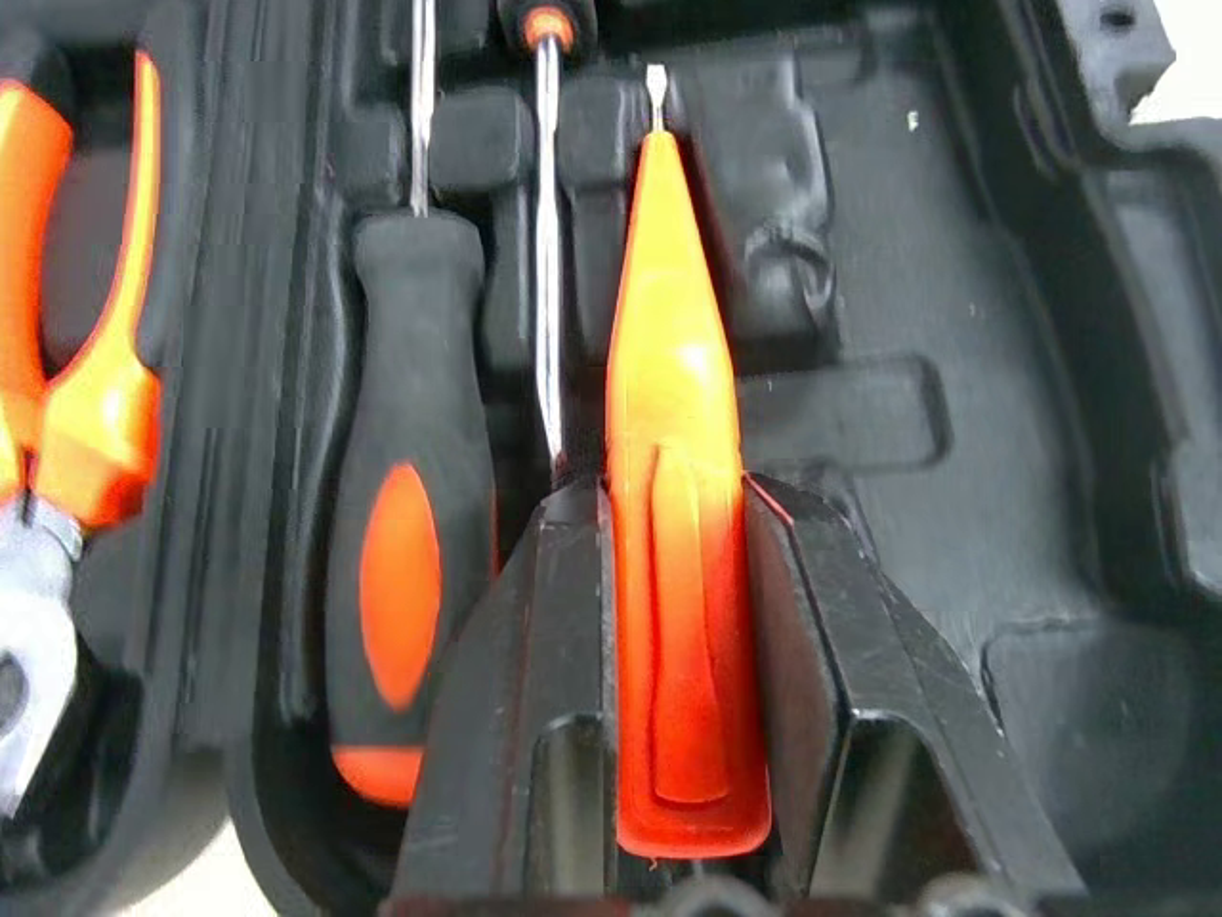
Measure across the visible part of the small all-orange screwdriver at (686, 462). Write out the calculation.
Real span ≈ 1.6 cm
Endpoints: (605, 465), (739, 461)
Span in pixels = √((739 - 605)² + (465 - 461)²) = 134 px
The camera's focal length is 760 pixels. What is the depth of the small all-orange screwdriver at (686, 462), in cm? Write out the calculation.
Depth = focal length · real span / span in pixels = 760 · 1.6 / 134 = 9.1 cm
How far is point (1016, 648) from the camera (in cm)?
10.9
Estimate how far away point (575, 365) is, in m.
0.117
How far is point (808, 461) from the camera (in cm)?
12.0
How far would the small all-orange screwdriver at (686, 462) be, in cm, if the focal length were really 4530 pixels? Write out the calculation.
Depth = focal length · real span / span in pixels = 4530 · 1.6 / 134 = 54.1 cm
